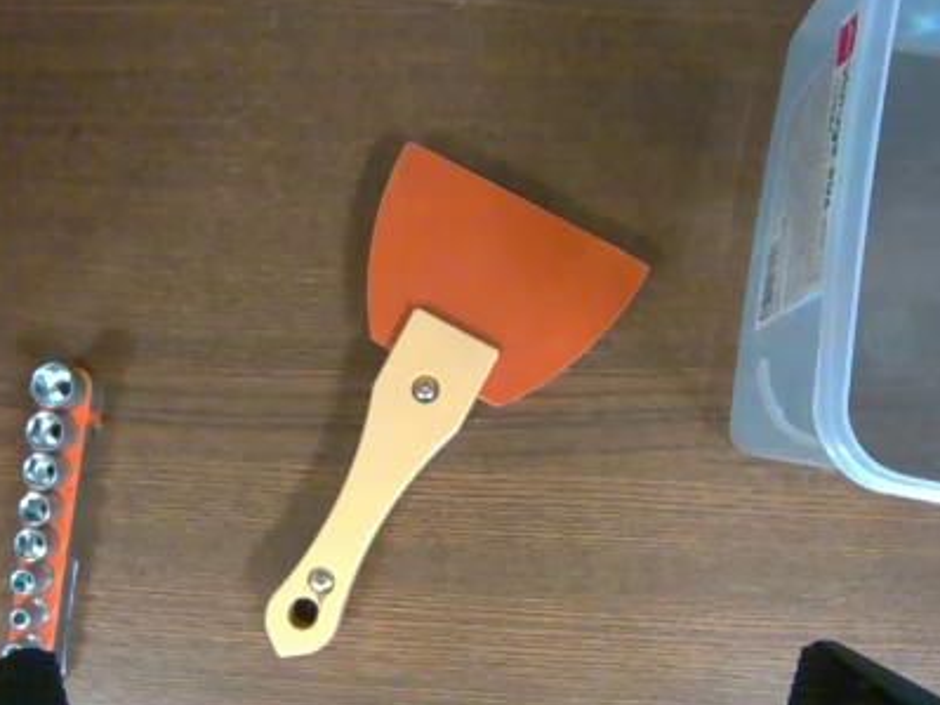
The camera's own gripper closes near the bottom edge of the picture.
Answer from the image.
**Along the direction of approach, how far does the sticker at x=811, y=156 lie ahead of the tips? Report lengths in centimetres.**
The sticker at x=811, y=156: 16.1 cm.

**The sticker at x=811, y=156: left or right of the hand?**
I'm going with right.

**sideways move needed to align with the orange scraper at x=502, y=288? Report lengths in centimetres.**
Close to 2.5 cm right.

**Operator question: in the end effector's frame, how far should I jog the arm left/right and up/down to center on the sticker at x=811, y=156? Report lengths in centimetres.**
The in-plane displacement from the gripper axis to the sticker at x=811, y=156 amounts to 11.0 cm right and 4.3 cm up.

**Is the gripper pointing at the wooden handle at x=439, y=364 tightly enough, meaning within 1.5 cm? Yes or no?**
No.

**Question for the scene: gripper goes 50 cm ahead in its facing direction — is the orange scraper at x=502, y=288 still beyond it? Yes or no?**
No.

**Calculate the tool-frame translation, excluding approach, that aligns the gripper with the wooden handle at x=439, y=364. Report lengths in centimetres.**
It's 0.2 cm right and 2.9 cm down in the gripper's frame.

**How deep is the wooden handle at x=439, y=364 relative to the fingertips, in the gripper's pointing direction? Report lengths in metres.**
It's 0.178 m.

